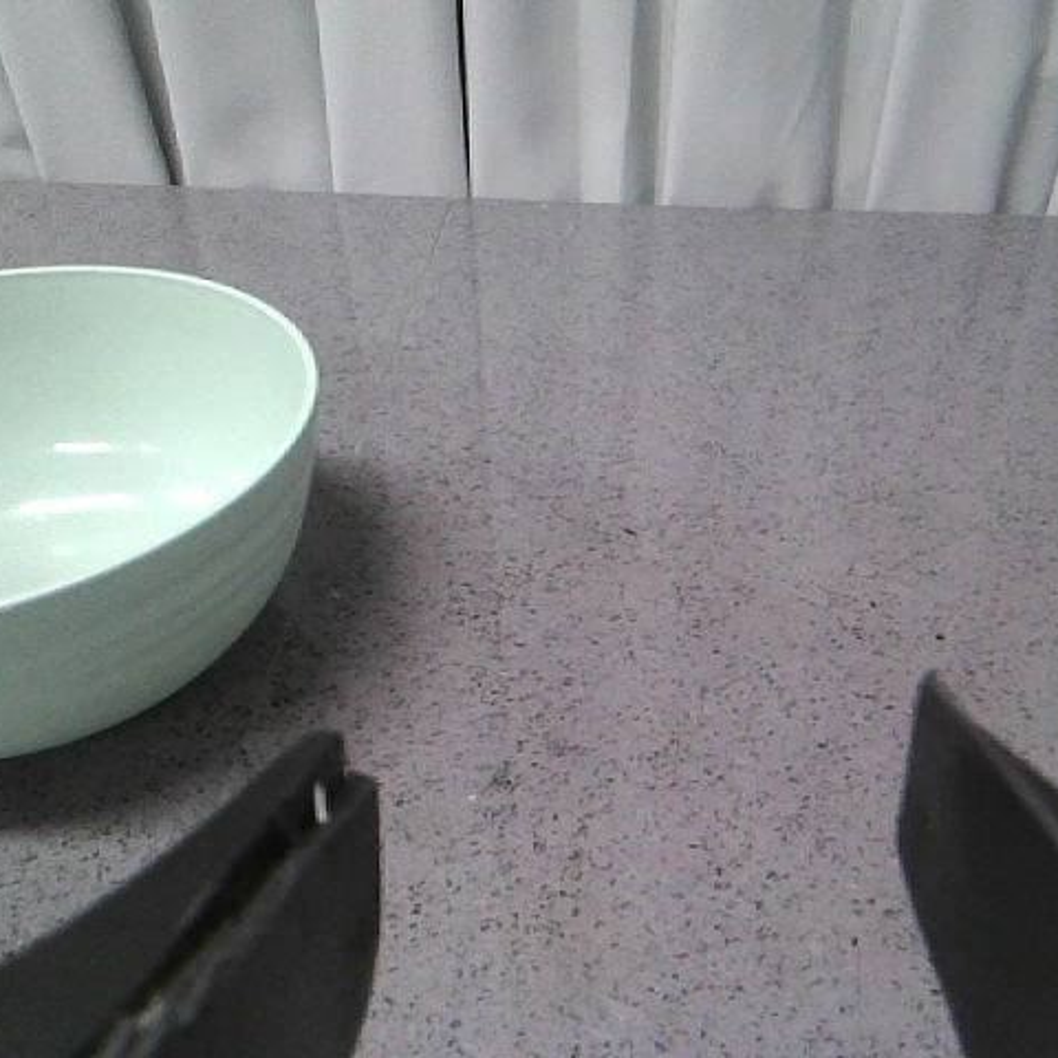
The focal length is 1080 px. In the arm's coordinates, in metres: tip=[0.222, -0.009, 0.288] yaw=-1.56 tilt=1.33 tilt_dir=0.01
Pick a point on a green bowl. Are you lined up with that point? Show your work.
Green bowl: at (80, 497)
Spot straight below the gripper: below the image
Offset right in the image ≈ -0.210 m
Offset up in the image ≈ 0.268 m
Image right, in the arm's axes = (cos(yaw), sin(yaw)) = (cos(-1.56), sin(-1.56)) = (0.011, -1.000)
Image up, in the arm's axes = (-sin(yaw), cos(yaw)) = (1.000, 0.011)
Move = offset right * image right + offset up * image up = -0.210 * (0.011, -1.000) + 0.268 * (1.000, 0.011) = (0.266, 0.213) m
Goal = tip + move = (0.222, -0.009) + (0.266, 0.213) = (0.488, 0.204) m
Distance to move = sqrt(0.266^2 + 0.213^2) = 0.341 m
Lined up (within 0.02 m)? 0.341 >= 0.02, so no
